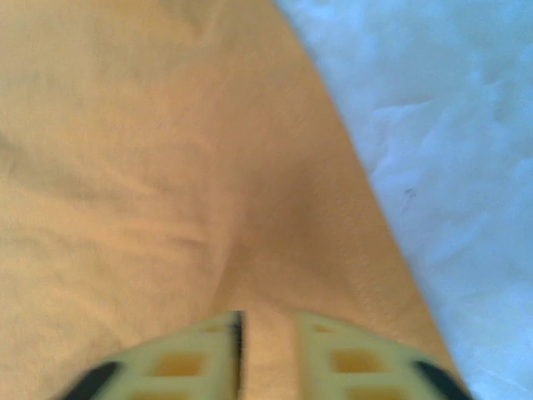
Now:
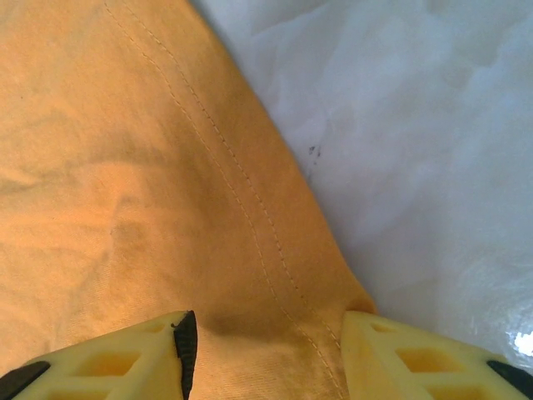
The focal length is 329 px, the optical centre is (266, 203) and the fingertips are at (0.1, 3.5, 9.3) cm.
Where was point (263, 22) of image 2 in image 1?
[383, 102]
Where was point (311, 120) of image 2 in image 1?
[409, 172]
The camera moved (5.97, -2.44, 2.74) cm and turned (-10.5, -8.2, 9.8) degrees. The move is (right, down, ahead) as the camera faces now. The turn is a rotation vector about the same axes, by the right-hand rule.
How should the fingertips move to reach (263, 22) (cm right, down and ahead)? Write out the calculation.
In image 1: (383, 102)
Lens distortion: small
With the camera's turn undone = (383, 102) rotated by (10.5, 8.2, -9.8) degrees = (424, -4)
Shift in x = 424 − 263 = 161 px
Pixels from centre = 424 − 266 = 158 px
Depth = (focal length × move right − pixels from centre × move ahead) / shift = (329 × 5.97 − 158 × 2.74) / 161 = (1964.13 − 432.92) / 161 = 1531.21 / 161 = 9.5 cm
Right of the camera = (x − centre x) × depth / focal length = (263 − 266) × 9.5 / 329 = -0.1 cm
Down from the camera = (y − centre y) × depth / focal length = (22 − 203) × 9.5 / 329 = -5.2 cm
From the fingertips = (right, down, depth) − fingertips = (-0.1, -5.2, 9.5) − (0.1, 3.5, 9.3) = (-0.2, -8.7, 0.2) cm
Would closing now pinch that exact spot? no
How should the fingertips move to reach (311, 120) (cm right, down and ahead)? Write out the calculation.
In image 1: (409, 172)
Lens distortion: small
With the camera's turn undone = (409, 172) rotated by (10.5, 8.2, -9.8) degrees = (463, 73)
Shift in x = 463 − 311 = 152 px
Pixels from centre = 463 − 266 = 197 px
Depth = (focal length × move right − pixels from centre × move ahead) / shift = (329 × 5.97 − 197 × 2.74) / 152 = (1964.13 − 539.78) / 152 = 1424.35 / 152 = 9.4 cm
Right of the camera = (x − centre x) × depth / focal length = (311 − 266) × 9.4 / 329 = 1.3 cm
Down from the camera = (y − centre y) × depth / focal length = (120 − 203) × 9.4 / 329 = -2.4 cm
From the fingertips = (right, down, depth) − fingertips = (1.3, -2.4, 9.4) − (0.1, 3.5, 9.3) = (1.2, -5.9, 0.1) cm
Would closing now pinch that exact spot? no
